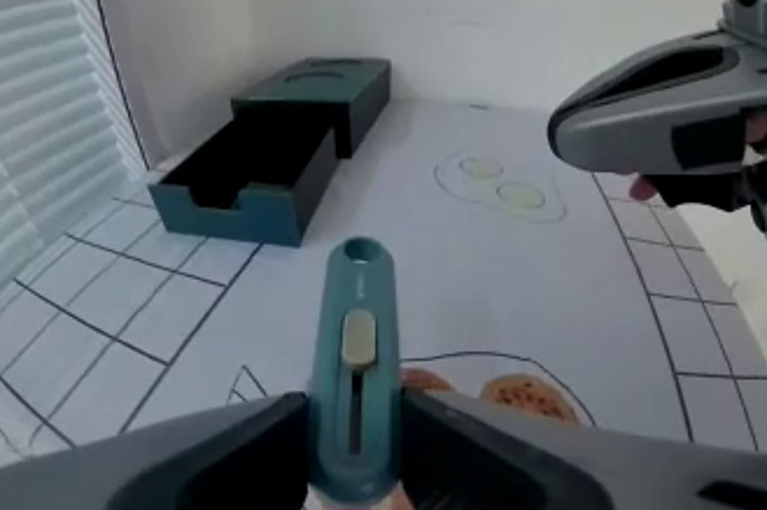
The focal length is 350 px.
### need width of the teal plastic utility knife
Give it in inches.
It's about 1.1 in across.

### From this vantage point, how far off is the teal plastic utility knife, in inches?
It's about 4.2 in away.

